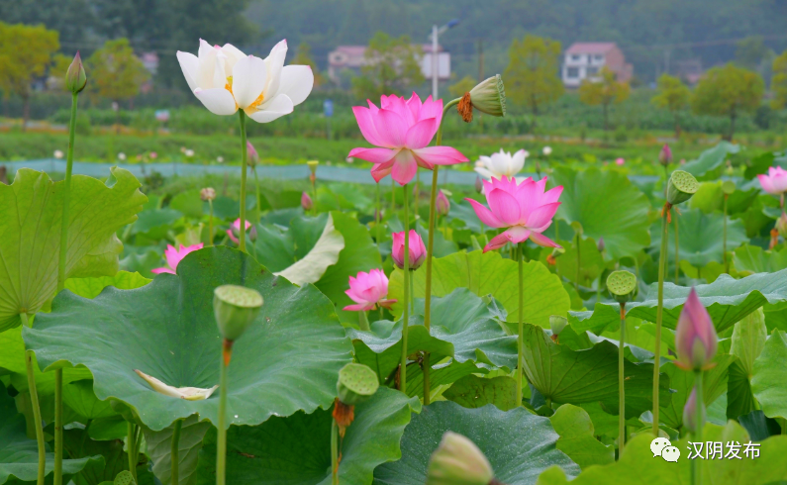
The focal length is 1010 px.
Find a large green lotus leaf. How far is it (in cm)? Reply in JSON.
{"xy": [192, 341], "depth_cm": 177.2}
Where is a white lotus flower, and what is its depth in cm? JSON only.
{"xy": [245, 81], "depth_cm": 184.5}
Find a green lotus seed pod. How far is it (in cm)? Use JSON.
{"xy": [235, 309], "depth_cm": 126.0}
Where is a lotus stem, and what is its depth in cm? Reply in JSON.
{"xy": [659, 316], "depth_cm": 166.0}
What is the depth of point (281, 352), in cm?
168.4
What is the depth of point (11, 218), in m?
1.770
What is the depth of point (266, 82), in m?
1.890
